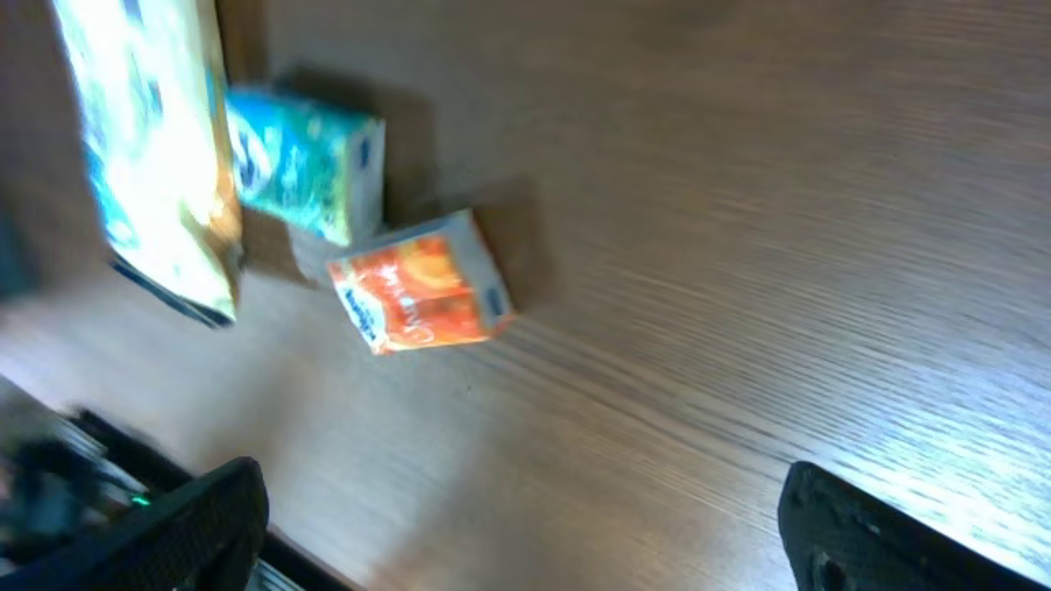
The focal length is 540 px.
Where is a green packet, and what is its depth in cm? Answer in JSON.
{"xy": [307, 146], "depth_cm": 21.6}
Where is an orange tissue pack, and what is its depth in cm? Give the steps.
Pixel: (421, 289)
Opposite edges: (396, 233), (444, 343)
Size in the image = sqrt((444 - 396)^2 + (343 - 233)^2) = 120 px
Physical size: about 5.0 cm
Distance = focal length * physical size / size in the image = 540 * 5.0 / 120 = 22.5 cm
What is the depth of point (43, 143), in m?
0.378
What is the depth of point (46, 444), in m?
0.593
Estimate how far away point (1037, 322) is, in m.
0.146
